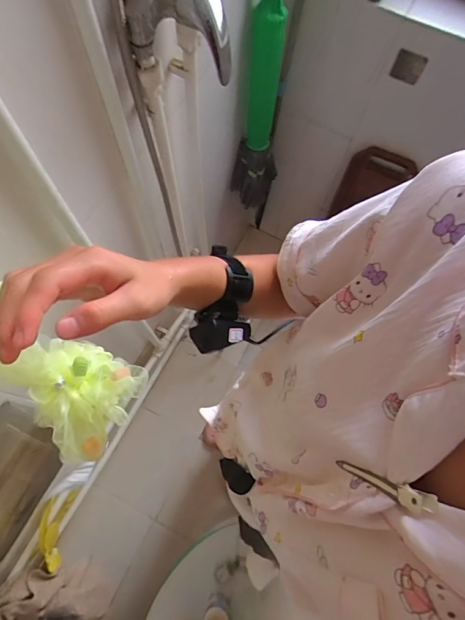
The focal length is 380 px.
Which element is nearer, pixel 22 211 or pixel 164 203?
pixel 22 211

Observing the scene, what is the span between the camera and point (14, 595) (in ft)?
2.920

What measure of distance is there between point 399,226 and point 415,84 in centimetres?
102.7

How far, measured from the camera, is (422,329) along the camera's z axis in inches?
8.84

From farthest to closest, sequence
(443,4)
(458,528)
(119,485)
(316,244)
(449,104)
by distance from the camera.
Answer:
(119,485) → (449,104) → (443,4) → (316,244) → (458,528)

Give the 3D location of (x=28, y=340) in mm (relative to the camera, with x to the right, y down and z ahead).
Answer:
(-116, 18, 213)

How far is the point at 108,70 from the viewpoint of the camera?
0.450m

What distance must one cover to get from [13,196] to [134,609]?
132.4 cm

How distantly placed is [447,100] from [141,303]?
1.209 m

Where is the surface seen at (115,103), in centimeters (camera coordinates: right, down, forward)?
(-15.5, -27.4, 49.7)

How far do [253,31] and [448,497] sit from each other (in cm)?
99.5

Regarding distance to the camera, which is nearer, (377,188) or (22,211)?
(22,211)

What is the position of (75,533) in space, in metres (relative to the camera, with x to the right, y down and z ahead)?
(-0.511, 0.728, 1.222)

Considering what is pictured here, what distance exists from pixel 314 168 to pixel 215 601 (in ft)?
4.744

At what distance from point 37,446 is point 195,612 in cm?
58.5

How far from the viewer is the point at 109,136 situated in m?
0.559

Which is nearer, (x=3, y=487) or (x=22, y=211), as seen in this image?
(x=22, y=211)

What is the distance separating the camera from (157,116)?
0.559 metres

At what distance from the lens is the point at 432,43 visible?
92.3 centimetres

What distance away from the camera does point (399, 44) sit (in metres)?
0.936

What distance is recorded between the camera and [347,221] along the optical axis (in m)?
0.326

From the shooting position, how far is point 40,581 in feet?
3.053

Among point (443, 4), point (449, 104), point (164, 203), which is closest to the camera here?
point (164, 203)
